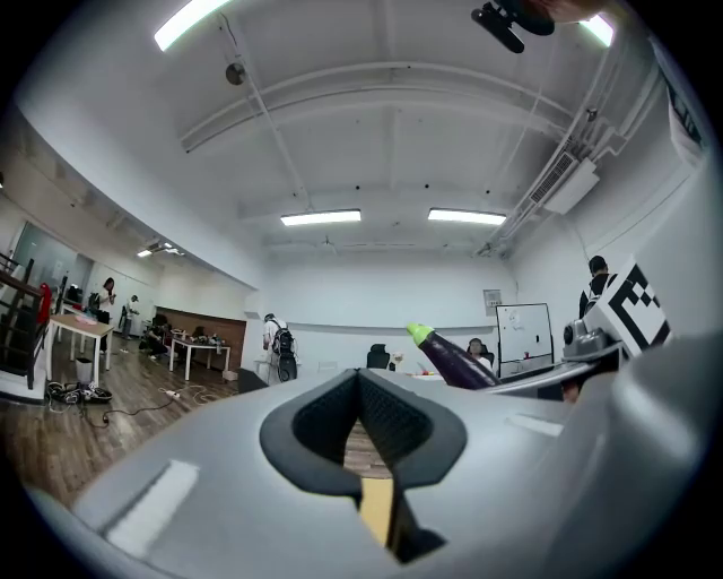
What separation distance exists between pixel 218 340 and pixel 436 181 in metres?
5.619

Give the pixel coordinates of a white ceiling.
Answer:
(383, 148)

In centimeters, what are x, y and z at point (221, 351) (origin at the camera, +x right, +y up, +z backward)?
(-355.9, -169.5, -360.7)

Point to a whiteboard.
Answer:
(525, 331)

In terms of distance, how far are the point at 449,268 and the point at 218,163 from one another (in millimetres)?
4909

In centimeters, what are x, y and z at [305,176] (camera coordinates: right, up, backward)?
(-84.4, 175.9, -240.2)

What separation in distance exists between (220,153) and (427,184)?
131.53 inches

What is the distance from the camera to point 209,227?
2.252m

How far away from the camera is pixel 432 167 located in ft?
7.098

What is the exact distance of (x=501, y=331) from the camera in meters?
2.344

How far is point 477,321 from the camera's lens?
126.06 inches

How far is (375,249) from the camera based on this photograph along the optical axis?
12.495ft

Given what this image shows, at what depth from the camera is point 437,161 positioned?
2.045 meters

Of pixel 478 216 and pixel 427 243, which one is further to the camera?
pixel 427 243

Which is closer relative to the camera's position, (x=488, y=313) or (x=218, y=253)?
(x=218, y=253)

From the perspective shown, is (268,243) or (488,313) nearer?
(488,313)

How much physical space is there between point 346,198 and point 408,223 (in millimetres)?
1318

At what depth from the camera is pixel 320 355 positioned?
3385 millimetres

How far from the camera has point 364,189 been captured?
2616 millimetres
